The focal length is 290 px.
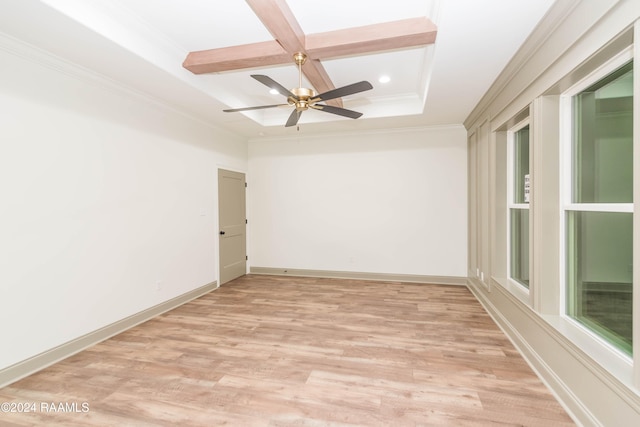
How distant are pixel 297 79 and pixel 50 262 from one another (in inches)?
127

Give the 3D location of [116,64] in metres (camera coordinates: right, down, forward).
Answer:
(-1.94, -1.42, 2.76)

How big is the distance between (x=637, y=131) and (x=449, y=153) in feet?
12.3

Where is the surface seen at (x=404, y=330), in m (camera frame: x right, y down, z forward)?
(0.94, 1.31, 3.23)

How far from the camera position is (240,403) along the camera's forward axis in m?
2.06

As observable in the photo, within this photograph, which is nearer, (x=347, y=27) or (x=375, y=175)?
(x=347, y=27)

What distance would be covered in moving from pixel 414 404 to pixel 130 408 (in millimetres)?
1984

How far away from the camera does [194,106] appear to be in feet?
13.0

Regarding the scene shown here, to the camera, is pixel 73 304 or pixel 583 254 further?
pixel 73 304

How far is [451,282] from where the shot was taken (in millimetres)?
5070

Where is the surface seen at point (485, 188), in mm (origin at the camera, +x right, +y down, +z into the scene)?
(2209, -334, 3869)

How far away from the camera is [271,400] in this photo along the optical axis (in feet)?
6.86

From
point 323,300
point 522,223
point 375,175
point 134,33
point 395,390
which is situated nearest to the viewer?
point 395,390

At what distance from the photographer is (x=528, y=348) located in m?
2.54

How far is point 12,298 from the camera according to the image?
7.70 ft

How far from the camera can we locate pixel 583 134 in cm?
220

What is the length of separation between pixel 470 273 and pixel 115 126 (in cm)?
541

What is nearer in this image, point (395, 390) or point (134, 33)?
point (395, 390)

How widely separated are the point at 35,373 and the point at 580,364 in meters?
4.13

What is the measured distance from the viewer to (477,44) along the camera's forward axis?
2.41m

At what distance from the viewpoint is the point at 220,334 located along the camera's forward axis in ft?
10.5

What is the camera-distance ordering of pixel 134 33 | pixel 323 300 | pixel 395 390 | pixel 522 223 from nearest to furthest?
1. pixel 395 390
2. pixel 134 33
3. pixel 522 223
4. pixel 323 300

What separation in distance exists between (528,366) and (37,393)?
3923mm
